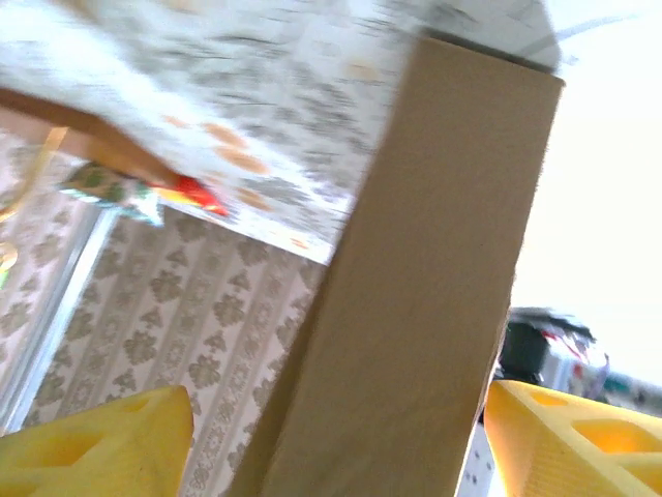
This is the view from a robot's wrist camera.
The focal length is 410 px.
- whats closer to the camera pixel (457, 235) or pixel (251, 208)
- Pixel (457, 235).
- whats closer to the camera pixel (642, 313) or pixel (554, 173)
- Pixel (554, 173).
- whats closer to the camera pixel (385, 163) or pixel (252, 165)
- Pixel (385, 163).
